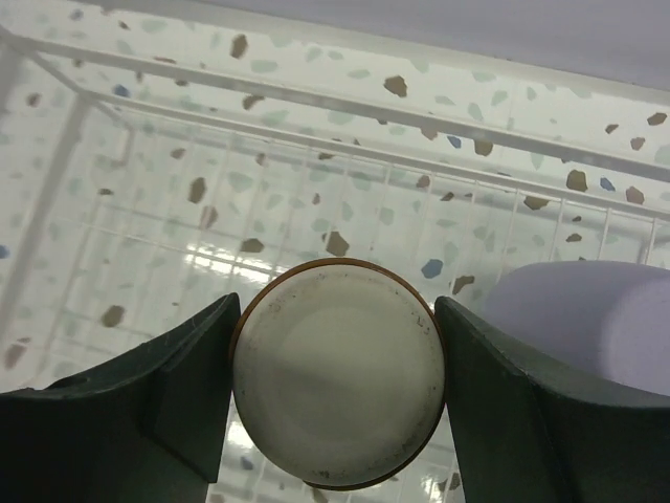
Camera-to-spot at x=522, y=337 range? 17.8 centimetres
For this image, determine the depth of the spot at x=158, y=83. 32.4 centimetres
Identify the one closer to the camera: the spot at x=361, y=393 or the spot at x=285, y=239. the spot at x=361, y=393
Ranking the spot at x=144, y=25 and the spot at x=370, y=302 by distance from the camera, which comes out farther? the spot at x=144, y=25
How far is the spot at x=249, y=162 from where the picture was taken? 31.0 centimetres
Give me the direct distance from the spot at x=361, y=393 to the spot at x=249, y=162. 23.4 centimetres
